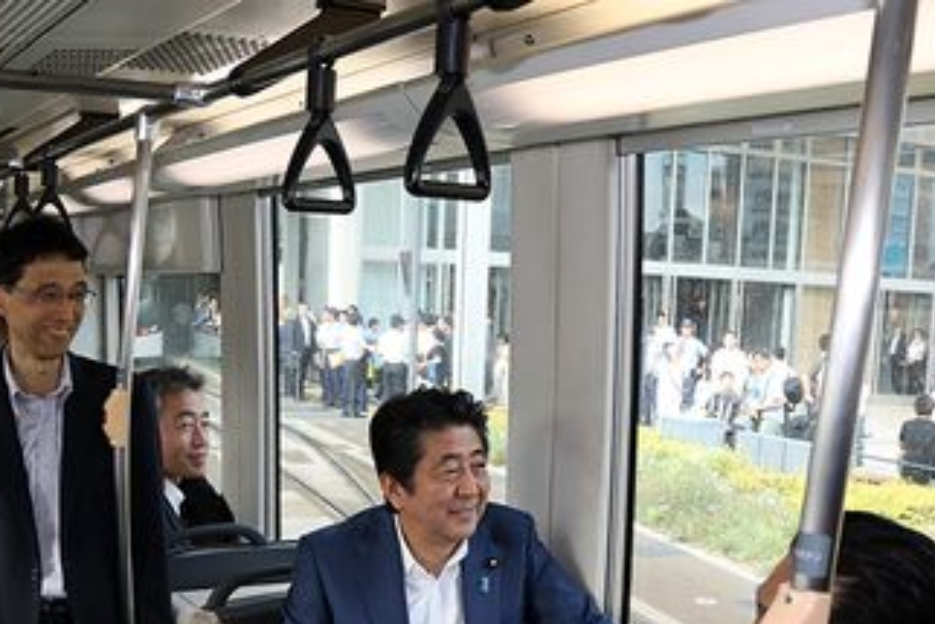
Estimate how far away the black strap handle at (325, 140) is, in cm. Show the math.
Endpoints: (318, 59), (318, 215)
Physical span ≈ 23.4 cm
Span in the image = 215 − 59 = 156 px
Focal length ≈ 1320 px
Distance from the camera = focal length × physical span ÷ span in the image = 1320 × 23.4 ÷ 156 = 198.0 cm
